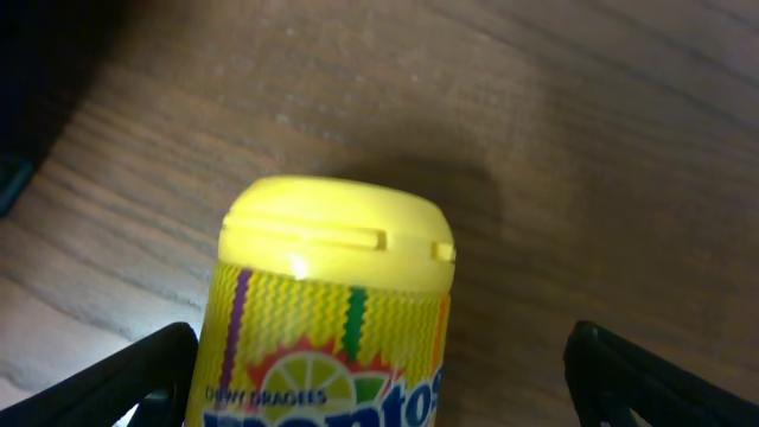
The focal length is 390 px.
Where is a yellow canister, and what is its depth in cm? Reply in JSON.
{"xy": [320, 354], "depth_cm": 6.8}
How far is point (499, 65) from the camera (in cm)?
13.4
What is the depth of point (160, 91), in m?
0.133
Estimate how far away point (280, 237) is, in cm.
7.2
